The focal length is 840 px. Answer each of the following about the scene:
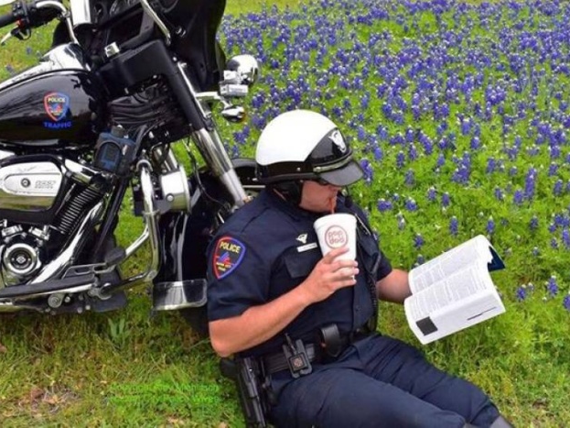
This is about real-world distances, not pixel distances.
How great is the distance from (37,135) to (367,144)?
2.91 m

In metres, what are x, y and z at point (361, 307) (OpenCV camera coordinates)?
(0.33, 0.40, 3.66)

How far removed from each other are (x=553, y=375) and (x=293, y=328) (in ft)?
4.79

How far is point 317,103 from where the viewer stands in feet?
23.3

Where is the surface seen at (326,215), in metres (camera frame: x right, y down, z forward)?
(0.17, 0.01, 3.43)

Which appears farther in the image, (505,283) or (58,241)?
(505,283)

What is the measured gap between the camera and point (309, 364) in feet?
11.6

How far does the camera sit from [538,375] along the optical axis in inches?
164

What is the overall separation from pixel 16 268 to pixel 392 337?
5.89 ft

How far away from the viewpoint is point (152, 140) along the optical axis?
386 cm

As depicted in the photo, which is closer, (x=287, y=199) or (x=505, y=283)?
(x=287, y=199)

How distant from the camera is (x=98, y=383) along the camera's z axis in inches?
169

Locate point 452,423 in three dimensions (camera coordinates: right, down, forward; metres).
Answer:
(0.63, 0.79, 3.19)

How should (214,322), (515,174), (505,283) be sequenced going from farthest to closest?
(515,174)
(505,283)
(214,322)

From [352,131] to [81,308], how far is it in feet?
10.1

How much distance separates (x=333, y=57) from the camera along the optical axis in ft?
27.3

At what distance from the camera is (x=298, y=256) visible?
11.6ft

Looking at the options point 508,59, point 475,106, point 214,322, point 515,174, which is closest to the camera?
point 214,322

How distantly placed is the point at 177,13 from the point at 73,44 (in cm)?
62

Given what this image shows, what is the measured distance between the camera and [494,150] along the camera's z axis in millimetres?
5906

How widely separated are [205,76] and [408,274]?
133 cm

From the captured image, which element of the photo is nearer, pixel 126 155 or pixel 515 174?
pixel 126 155

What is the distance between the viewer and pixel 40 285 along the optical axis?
152 inches
